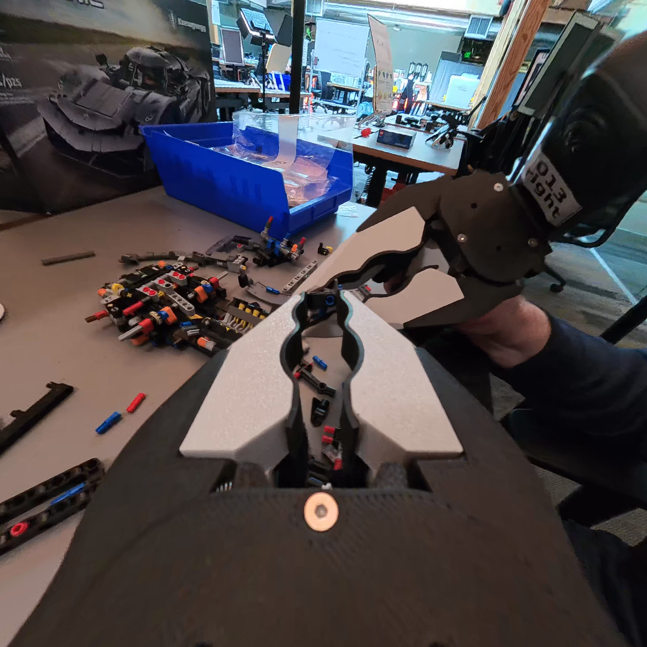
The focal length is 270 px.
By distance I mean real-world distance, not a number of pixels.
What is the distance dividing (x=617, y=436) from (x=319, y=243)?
16.83 inches

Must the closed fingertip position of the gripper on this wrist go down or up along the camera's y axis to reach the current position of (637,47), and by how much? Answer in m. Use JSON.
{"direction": "up", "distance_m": 0.073}

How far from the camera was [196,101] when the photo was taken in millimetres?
532

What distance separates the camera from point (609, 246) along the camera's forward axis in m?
2.73

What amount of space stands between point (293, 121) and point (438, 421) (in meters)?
0.59

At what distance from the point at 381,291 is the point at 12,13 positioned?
51.6 centimetres

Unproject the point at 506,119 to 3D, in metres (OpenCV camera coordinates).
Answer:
(1.405, -1.565, 2.078)

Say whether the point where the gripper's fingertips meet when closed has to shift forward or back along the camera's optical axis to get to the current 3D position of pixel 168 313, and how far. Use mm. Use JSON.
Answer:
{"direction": "forward", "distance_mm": 88}

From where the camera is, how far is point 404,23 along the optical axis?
487.2cm

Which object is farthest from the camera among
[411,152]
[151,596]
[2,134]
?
[411,152]

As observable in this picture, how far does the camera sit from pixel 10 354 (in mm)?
221

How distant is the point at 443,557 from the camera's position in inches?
1.72

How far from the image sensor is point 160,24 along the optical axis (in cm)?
42.8

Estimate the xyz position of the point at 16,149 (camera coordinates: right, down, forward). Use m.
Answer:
(-0.382, -0.216, 0.338)

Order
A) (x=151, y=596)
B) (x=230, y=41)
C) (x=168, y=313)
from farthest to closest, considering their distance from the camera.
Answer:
(x=230, y=41), (x=168, y=313), (x=151, y=596)

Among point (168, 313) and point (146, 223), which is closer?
point (168, 313)

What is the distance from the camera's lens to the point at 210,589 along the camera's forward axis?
41mm

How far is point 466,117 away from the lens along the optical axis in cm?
487.8

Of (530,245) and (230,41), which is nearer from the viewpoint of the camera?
(530,245)

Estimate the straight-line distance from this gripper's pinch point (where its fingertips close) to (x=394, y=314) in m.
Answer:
0.04

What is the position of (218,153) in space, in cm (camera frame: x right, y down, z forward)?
(-14.5, -23.5, 37.5)

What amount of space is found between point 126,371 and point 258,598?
9.41 inches

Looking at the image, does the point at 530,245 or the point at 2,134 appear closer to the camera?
the point at 530,245

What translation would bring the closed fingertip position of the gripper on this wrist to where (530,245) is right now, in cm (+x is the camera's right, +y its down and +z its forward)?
(12.3, -3.1, 1.0)

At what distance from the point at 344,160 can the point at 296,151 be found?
98mm

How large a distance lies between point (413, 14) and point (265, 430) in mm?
7415

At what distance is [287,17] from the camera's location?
7.944ft
